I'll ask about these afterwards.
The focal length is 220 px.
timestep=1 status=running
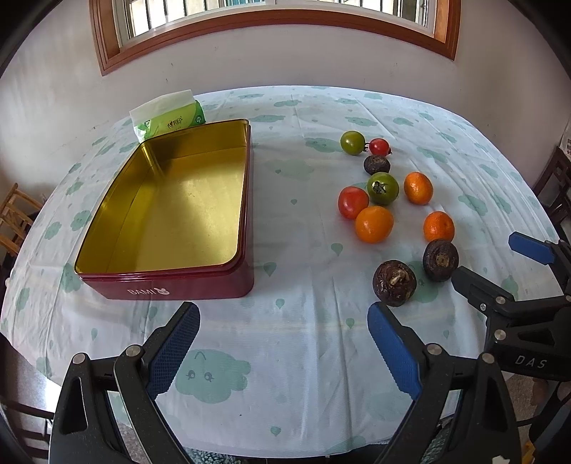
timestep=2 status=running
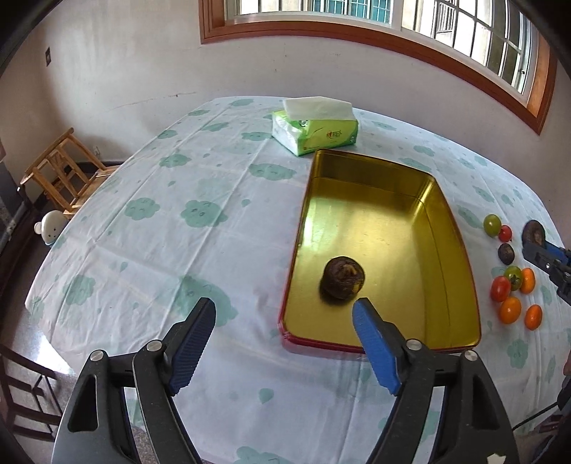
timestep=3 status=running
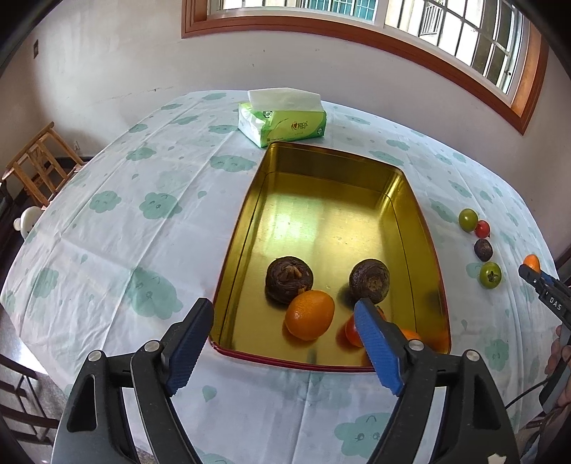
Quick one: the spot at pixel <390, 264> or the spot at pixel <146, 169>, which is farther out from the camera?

The spot at pixel <146, 169>.

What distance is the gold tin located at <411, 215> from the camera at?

About 21.8 centimetres.

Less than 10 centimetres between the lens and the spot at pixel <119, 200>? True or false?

False.

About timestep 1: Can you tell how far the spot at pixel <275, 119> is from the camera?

About 37.6 centimetres.

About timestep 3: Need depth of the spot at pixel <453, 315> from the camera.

About 18.2 centimetres.

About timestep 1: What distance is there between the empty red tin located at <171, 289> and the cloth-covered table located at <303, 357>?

About 11.4 centimetres.

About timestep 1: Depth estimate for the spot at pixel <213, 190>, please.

About 25.5 centimetres.

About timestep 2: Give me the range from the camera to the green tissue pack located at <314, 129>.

About 31.5 centimetres.

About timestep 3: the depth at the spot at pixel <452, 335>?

About 16.7 centimetres.

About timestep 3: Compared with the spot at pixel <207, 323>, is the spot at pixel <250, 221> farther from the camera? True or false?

True.

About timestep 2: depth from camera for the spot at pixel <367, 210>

About 26.6 centimetres.

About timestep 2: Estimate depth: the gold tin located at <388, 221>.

About 25.6 centimetres.

